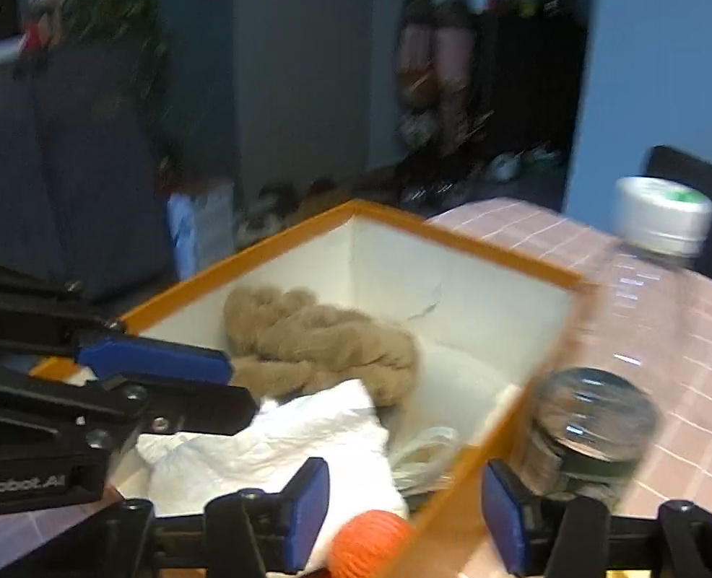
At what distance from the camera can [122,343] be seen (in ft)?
0.558

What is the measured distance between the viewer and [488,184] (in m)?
2.967

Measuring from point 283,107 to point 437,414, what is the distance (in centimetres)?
220.9

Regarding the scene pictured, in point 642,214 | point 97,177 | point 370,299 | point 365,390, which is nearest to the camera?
point 642,214

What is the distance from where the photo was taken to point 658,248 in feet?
0.552

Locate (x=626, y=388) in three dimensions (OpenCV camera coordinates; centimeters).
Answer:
(10.3, 3.7, 18.6)

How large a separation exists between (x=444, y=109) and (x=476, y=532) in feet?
9.163

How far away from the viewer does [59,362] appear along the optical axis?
262 millimetres

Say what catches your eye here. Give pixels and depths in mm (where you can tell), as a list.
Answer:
- ball (370,548)
- bottle (604,404): 193 mm
- box (474,267): 388 mm

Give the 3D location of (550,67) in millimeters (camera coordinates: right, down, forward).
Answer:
(1198, -1444, 3102)

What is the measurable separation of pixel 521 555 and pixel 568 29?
3.744 m

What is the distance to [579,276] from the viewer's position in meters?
0.340

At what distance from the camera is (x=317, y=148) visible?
2584mm

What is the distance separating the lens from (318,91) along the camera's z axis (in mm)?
2451

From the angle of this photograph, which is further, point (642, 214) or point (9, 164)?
point (9, 164)

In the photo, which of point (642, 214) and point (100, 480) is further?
point (642, 214)

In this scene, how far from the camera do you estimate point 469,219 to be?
69.4cm

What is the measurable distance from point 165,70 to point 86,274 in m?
0.704
